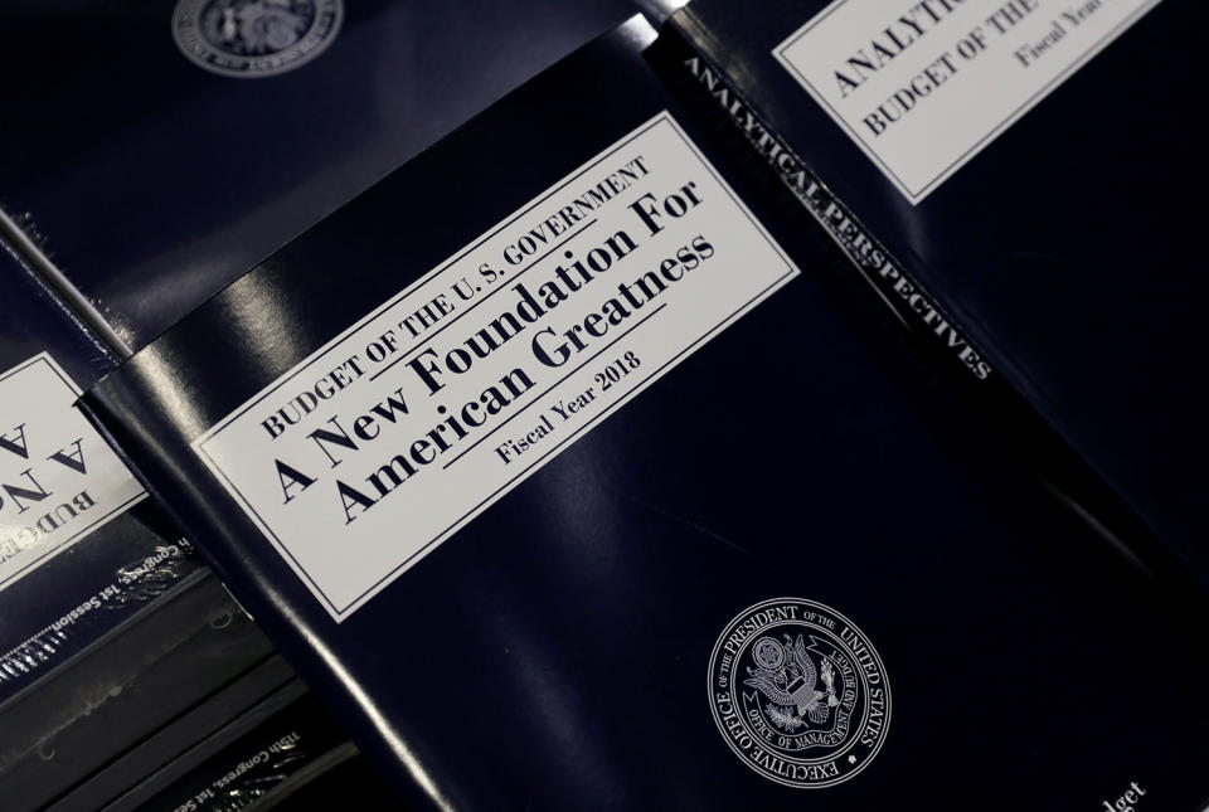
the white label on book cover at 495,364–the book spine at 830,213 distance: 12.1 centimeters
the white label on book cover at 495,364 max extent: 17.8 centimeters
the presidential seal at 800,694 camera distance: 53.4 centimeters
